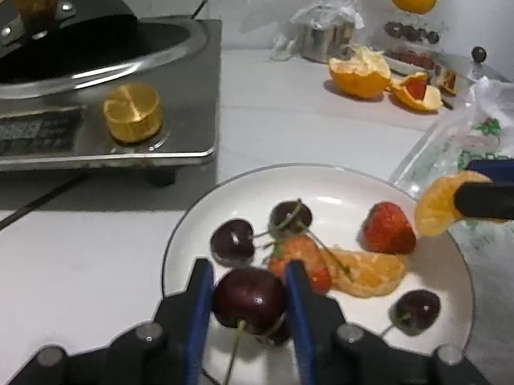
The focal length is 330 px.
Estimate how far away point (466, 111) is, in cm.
26.4
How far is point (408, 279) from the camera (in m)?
0.194
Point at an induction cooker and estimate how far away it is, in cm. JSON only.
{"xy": [71, 126], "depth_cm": 21.9}
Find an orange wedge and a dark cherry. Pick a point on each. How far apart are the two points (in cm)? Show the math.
Orange wedge: pixel (367, 271), depth ≈ 17.6 cm
Dark cherry: pixel (249, 301), depth ≈ 10.8 cm
Gap across the image ≈ 6.9 cm
Depth gap = 17.6 - 10.8 = 6.8 cm
Straight-line distance = √(gap across the image² + depth gap²) = √(6.9² + 6.8²) = 9.7 cm
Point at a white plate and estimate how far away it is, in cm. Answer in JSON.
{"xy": [454, 271], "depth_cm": 17.6}
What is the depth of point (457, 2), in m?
0.608
